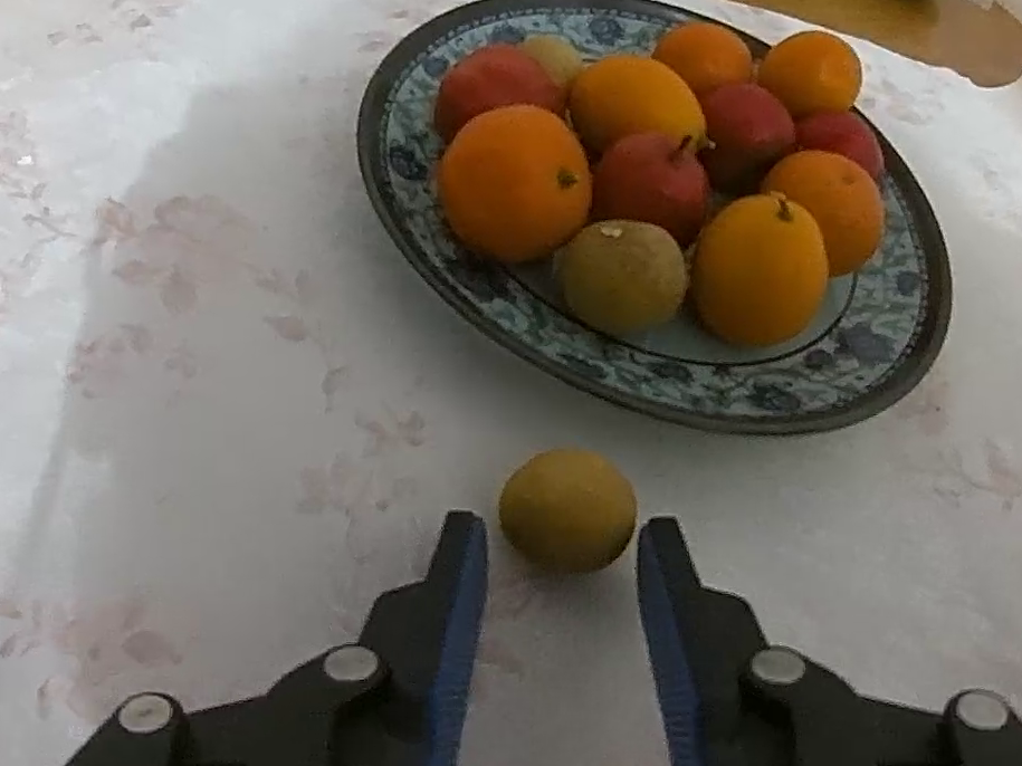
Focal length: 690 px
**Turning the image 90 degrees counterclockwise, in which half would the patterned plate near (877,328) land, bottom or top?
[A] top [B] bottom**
[A]

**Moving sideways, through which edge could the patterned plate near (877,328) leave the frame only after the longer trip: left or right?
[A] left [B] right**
[A]

